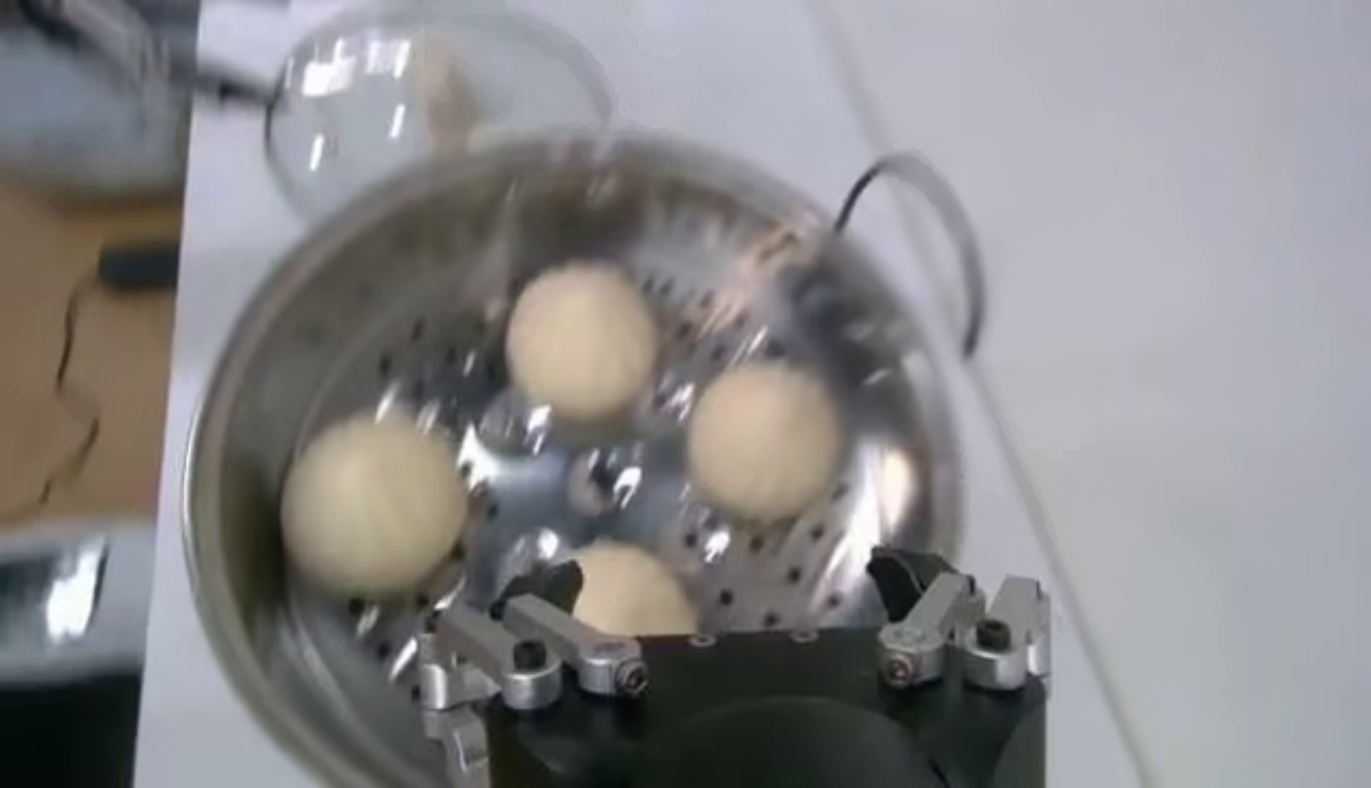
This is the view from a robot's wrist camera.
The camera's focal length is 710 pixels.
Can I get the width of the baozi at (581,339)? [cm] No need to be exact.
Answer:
~7 cm
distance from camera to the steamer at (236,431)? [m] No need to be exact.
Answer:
~0.27 m
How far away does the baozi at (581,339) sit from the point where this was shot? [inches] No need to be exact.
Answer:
~13 in
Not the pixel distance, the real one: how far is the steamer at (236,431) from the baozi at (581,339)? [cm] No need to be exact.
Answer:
~14 cm
